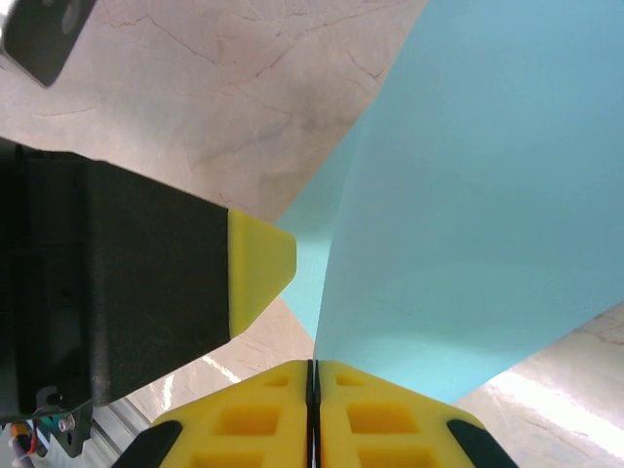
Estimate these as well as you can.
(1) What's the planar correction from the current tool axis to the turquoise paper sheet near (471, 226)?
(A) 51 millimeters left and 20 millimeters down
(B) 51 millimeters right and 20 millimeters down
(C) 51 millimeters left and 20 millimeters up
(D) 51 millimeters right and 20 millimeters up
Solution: (D)
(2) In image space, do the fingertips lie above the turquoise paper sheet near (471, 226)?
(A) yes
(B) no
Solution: (B)
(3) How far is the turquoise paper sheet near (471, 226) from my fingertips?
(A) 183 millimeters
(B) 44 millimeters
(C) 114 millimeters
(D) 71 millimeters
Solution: (D)
